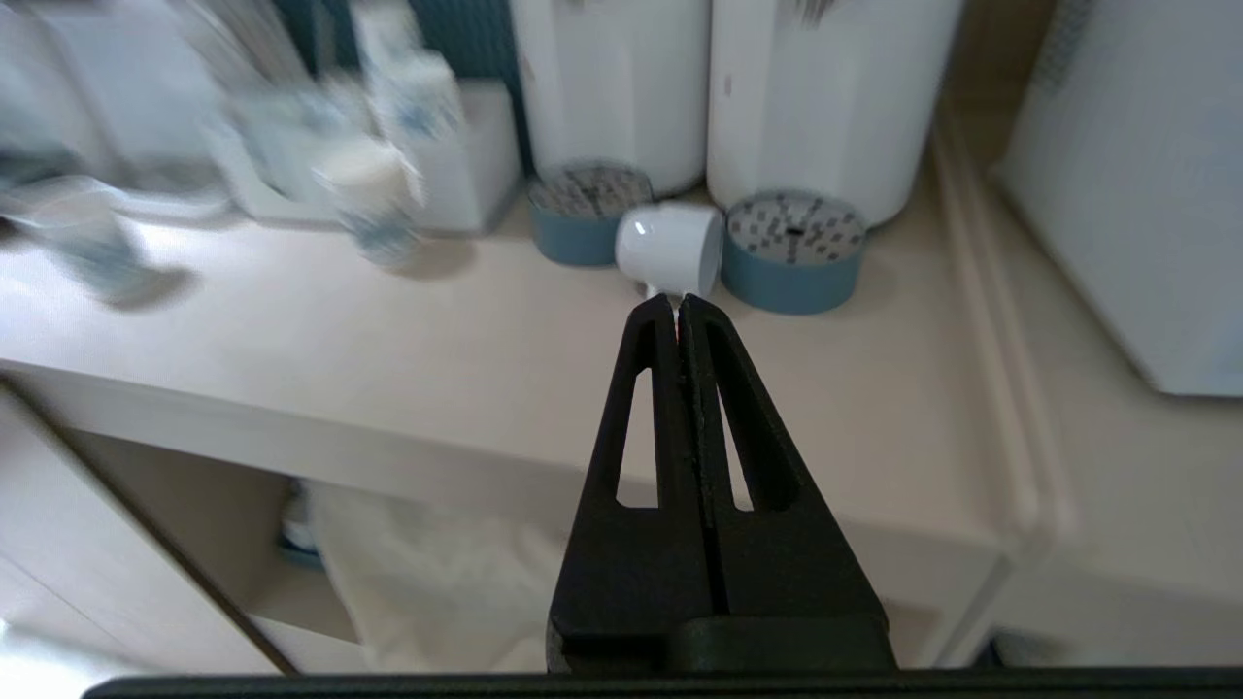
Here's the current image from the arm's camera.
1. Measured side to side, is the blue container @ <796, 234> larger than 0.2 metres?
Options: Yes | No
No
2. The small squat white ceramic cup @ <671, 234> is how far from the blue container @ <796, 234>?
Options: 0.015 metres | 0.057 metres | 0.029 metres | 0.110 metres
0.110 metres
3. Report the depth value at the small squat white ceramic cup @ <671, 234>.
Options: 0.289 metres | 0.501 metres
0.501 metres
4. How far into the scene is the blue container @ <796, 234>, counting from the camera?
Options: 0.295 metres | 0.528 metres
0.528 metres
